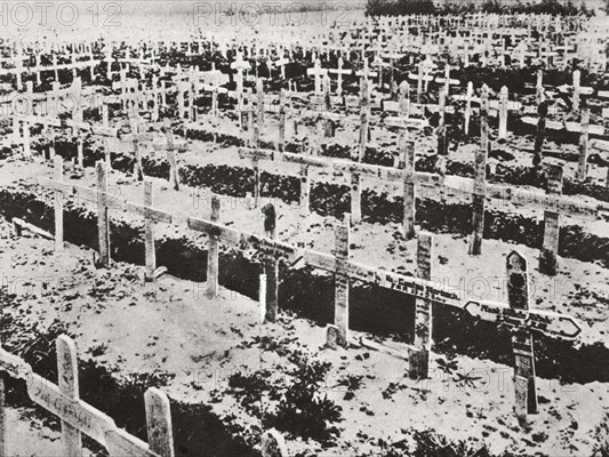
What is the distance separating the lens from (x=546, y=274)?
808 cm

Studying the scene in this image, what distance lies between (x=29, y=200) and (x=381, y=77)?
1362 cm

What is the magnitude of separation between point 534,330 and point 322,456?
203cm

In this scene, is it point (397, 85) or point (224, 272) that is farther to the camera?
point (397, 85)

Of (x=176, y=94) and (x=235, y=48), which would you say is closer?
(x=176, y=94)

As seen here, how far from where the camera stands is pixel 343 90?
69.7ft

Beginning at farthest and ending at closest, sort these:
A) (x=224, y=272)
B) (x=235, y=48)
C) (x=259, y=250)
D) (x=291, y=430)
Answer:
1. (x=235, y=48)
2. (x=224, y=272)
3. (x=259, y=250)
4. (x=291, y=430)

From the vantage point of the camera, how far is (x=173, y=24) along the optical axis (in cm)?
2399

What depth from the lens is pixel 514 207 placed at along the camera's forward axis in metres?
10.4

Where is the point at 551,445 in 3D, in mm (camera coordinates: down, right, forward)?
(1740, 1983, 5065)

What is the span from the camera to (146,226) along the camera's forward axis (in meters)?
8.25

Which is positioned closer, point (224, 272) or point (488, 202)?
point (224, 272)

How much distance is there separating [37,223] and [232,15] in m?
6.60

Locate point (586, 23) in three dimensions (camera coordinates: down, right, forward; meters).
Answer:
(-5.12, 7.04, 15.72)

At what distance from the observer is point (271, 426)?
5.43 metres

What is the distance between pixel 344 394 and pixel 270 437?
3.03 m

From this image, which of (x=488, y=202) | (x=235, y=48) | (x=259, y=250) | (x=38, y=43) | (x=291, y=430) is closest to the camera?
(x=291, y=430)

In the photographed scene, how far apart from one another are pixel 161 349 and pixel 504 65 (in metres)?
19.9

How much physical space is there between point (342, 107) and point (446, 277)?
10.7 meters

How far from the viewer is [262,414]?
557 centimetres

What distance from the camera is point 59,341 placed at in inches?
152

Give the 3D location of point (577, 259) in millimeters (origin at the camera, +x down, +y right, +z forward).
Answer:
(427, 3715, 8575)

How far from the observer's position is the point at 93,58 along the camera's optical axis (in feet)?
81.0
